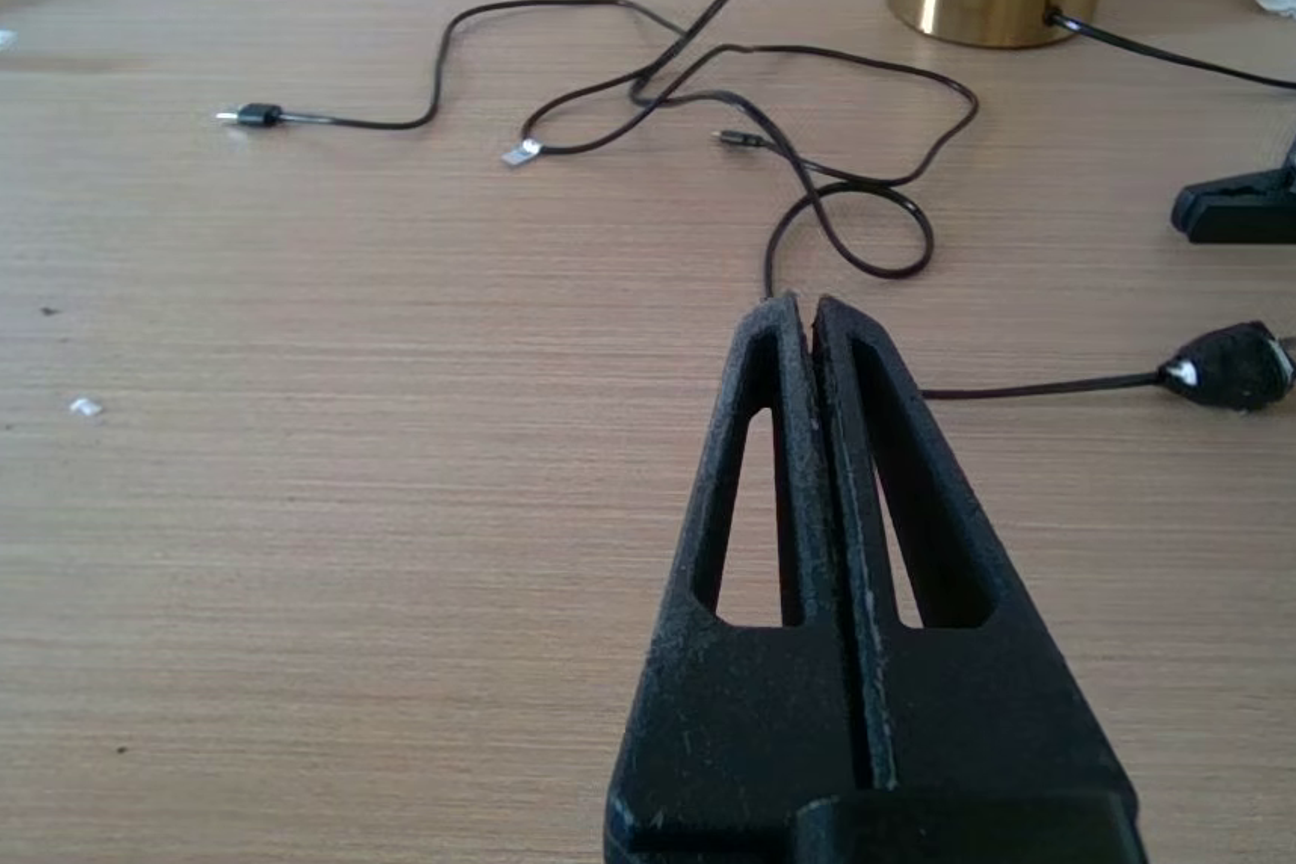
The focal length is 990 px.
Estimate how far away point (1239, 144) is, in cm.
46.6
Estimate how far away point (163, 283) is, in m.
0.403
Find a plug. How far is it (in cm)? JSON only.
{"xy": [1236, 370], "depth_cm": 35.3}
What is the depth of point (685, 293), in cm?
39.8
